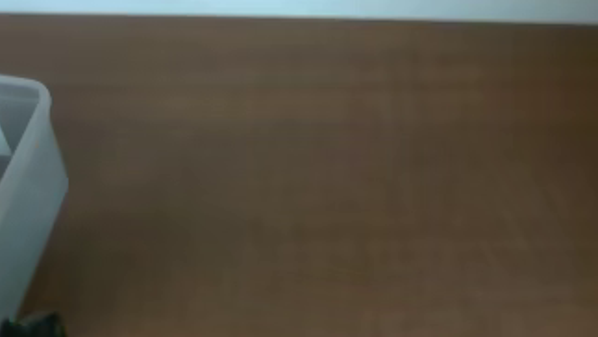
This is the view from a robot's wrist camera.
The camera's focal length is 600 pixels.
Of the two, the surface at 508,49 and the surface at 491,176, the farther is the surface at 508,49.
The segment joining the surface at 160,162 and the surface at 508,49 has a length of thirty-seven centimetres.
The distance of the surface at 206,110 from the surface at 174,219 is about twelve centimetres.
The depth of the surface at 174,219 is forty-eight centimetres.
